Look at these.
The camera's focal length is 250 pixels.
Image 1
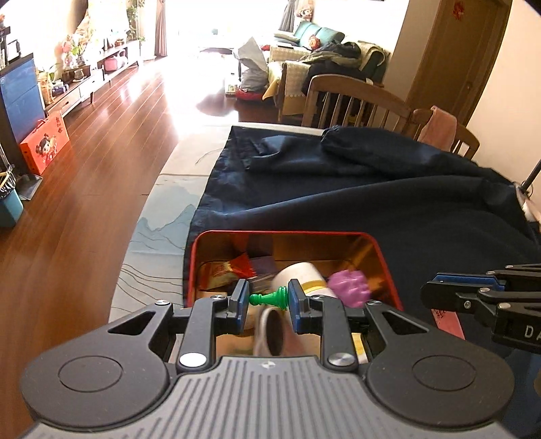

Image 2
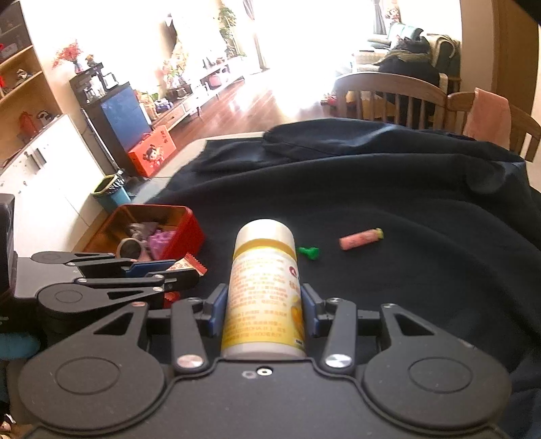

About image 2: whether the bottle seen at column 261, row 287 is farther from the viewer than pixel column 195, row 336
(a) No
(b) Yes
b
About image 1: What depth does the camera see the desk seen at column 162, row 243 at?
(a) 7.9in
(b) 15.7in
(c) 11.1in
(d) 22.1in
c
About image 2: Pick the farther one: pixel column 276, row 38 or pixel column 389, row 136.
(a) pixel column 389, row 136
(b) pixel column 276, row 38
b
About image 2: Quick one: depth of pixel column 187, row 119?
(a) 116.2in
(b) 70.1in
a
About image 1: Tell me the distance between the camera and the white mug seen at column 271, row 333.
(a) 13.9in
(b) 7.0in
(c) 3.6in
b
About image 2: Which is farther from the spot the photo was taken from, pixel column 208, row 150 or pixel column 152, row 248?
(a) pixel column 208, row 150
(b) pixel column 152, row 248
a
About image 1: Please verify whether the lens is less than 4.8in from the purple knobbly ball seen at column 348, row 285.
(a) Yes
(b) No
b
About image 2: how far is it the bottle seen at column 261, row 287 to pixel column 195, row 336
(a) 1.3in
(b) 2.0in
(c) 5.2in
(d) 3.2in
b
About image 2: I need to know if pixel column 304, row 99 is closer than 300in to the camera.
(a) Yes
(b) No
a
